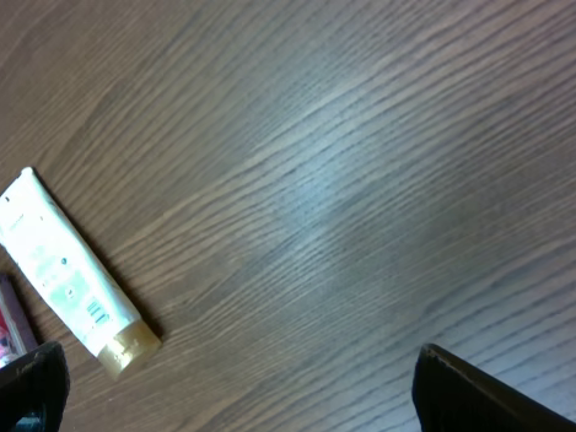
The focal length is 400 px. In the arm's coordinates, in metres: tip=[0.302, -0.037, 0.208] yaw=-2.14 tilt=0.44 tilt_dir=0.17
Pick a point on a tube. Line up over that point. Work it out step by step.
Tube: at (27, 222)
Spot straight below the gripper: (327, 236)
Gap right in the image ≈ -0.272 m
Gap up in the image ≈ 0.002 m
Image right, in the arm's axes = (cos(yaw), sin(yaw)) = (cos(-2.14), sin(-2.14)) = (-0.539, -0.842)
Image up, in the arm's axes = (-sin(yaw), cos(yaw)) = (0.842, -0.539)
Move = gap right × image right + gap up × image up = -0.272 × (-0.539, -0.842) + 0.002 × (0.842, -0.539) = (0.148, 0.228) m
Target = tip + move = (0.302, -0.037) + (0.148, 0.228) = (0.450, 0.191) m
Distance to move = √(0.148² + 0.228²) = 0.272 m
Already lined up (within 0.02 m)? 0.272 ≥ 0.02, so no
